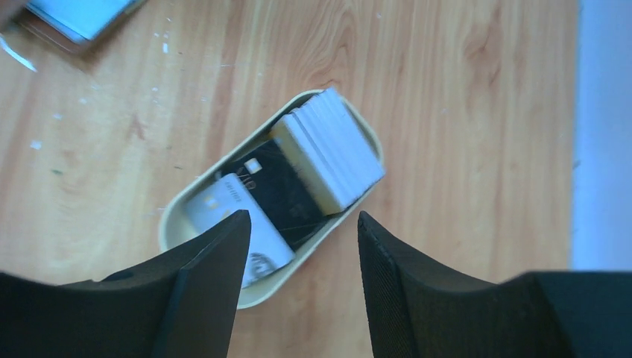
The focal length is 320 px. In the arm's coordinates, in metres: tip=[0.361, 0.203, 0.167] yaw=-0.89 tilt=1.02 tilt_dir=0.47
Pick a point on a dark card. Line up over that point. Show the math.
Dark card: at (264, 171)
Where the gripper would land: (259, 218)
Error right in the picture: about 0.003 m
Error up in the picture: about 0.039 m
Picture right, in the arm's axes = (cos(yaw), sin(yaw)) = (cos(-0.89), sin(-0.89)) = (0.629, -0.777)
Picture up, in the arm's axes = (-sin(yaw), cos(yaw)) = (0.777, 0.629)
Move = error right * picture right + error up * picture up = 0.003 * (0.629, -0.777) + 0.039 * (0.777, 0.629) = (0.032, 0.022) m
Target = tip + move = (0.361, 0.203) + (0.032, 0.022) = (0.393, 0.225) m
Length of the move = sqrt(0.032^2 + 0.022^2) = 0.039 m
Lined up before moving (within 0.02 m)? 0.039 >= 0.02, so no
